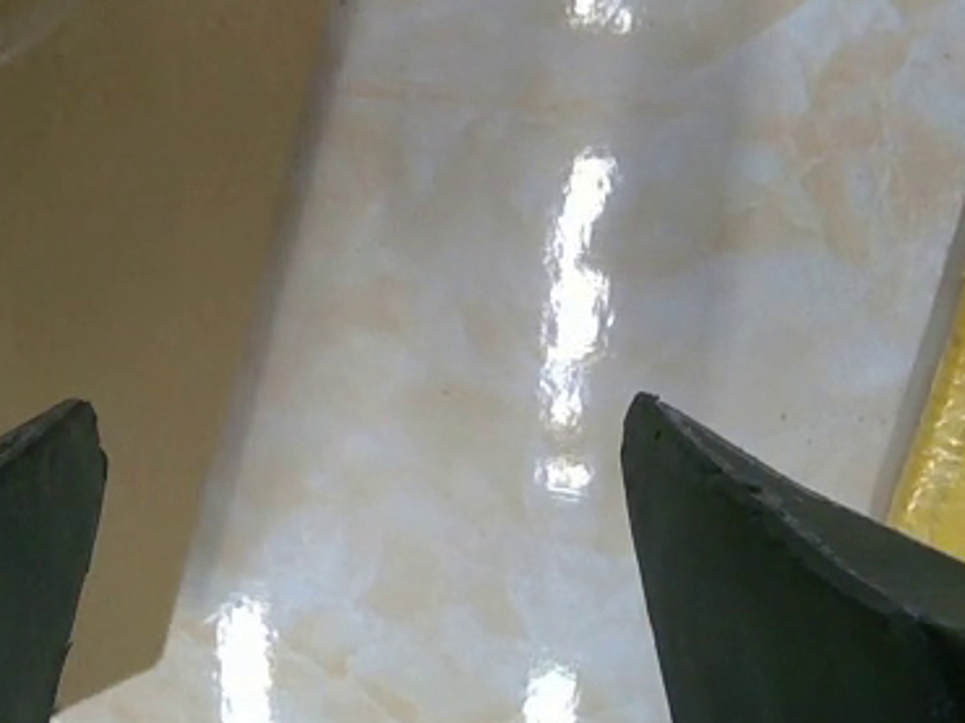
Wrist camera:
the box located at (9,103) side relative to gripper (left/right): left
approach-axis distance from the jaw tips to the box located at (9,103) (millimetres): 49
